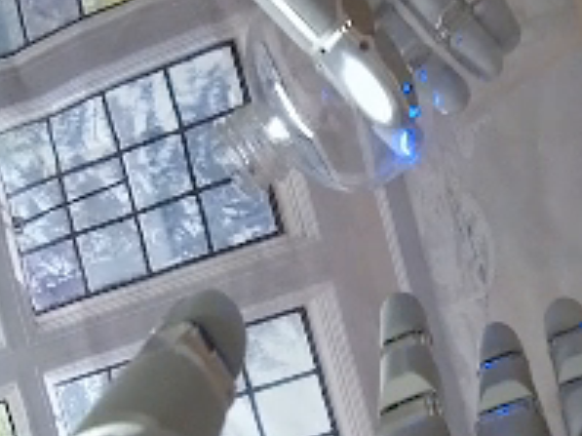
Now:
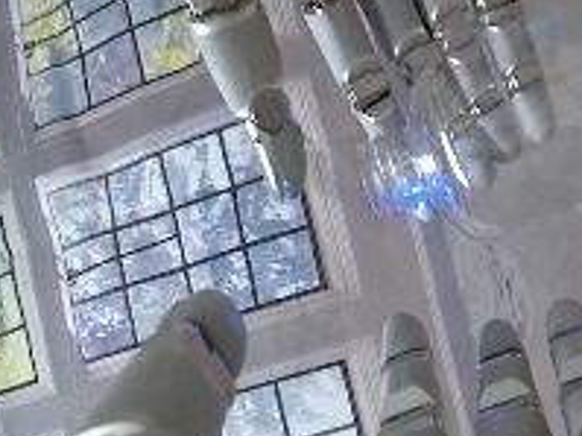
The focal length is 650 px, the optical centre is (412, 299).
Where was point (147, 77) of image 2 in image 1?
[87, 10]
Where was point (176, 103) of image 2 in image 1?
[119, 39]
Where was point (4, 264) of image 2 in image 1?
out of view
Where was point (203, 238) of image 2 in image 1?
[152, 183]
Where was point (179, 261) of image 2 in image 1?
[129, 207]
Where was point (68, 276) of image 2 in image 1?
[14, 225]
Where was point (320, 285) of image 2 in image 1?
[277, 230]
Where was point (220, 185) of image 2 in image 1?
[168, 126]
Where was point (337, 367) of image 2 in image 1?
[296, 313]
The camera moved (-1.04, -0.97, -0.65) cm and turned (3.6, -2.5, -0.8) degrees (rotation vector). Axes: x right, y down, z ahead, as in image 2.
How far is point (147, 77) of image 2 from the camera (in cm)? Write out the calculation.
Same point in image 1: (87, 10)
Lens distortion: small, but non-square pixels can throw off triangulation
Depth ~ 63.6 cm
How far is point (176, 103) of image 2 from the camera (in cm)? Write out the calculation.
Same point in image 1: (119, 39)
Lens distortion: small, but non-square pixels can throw off triangulation
Depth ~ 62.8 cm
